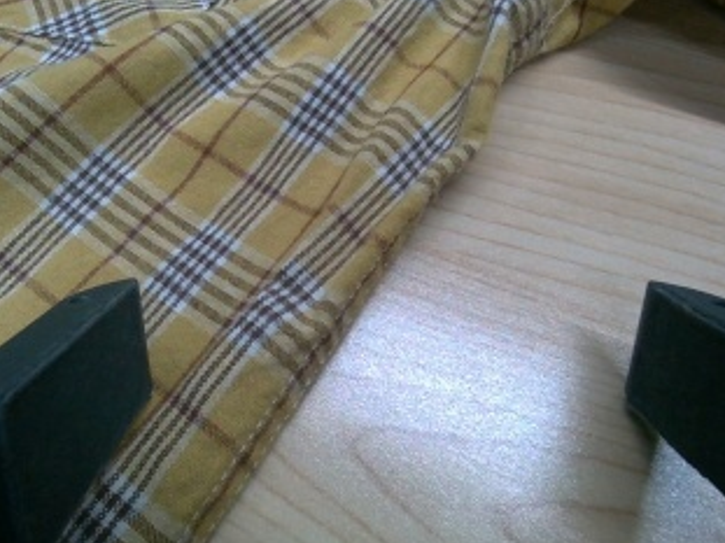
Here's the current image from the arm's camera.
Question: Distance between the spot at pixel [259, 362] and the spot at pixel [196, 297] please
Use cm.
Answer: 1.9 cm

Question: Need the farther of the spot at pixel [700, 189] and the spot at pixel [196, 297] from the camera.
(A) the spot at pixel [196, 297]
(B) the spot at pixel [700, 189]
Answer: (B)

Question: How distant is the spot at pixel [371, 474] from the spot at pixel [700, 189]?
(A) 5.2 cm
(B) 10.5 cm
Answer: (B)

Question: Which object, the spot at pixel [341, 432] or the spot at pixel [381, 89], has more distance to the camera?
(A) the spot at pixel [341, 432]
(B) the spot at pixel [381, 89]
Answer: (B)

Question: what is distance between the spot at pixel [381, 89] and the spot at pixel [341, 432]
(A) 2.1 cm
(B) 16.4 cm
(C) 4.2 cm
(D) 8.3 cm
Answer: (D)

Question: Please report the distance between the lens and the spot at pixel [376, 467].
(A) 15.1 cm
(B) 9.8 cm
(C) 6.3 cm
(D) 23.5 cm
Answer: (B)

